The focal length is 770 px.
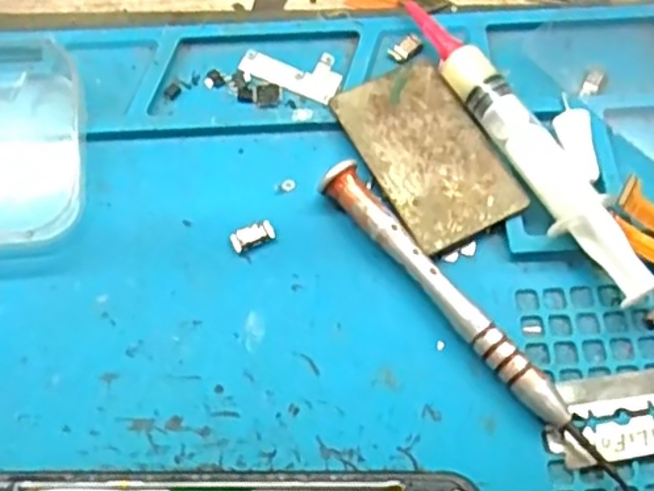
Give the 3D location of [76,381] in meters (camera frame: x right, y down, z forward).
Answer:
(-0.068, 0.037, 0.211)

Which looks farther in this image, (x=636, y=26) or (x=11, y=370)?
(x=636, y=26)

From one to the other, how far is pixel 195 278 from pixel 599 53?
0.500 feet

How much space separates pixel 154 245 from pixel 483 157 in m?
0.102

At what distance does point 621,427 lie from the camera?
0.208 m

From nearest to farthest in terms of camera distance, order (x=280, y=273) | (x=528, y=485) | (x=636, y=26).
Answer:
(x=528, y=485), (x=280, y=273), (x=636, y=26)

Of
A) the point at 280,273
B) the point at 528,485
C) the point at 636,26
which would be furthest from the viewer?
the point at 636,26

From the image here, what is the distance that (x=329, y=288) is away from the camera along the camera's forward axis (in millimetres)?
223

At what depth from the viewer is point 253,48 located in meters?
0.256

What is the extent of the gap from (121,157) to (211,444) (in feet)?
0.303

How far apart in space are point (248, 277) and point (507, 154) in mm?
86

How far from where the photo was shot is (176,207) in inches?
9.15

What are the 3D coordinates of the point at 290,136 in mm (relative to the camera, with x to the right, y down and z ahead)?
(-12, -35, 244)

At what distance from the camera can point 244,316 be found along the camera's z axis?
21.9cm

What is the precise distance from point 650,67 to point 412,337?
0.411 ft

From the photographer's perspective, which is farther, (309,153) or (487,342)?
(309,153)

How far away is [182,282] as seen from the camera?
0.223 metres

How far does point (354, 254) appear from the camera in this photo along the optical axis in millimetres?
227

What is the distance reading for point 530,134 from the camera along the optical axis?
0.762 ft

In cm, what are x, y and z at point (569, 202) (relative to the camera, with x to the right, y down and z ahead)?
(7.0, -1.3, 22.3)

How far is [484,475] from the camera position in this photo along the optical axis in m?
0.202

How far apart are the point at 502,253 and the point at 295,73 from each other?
0.089m
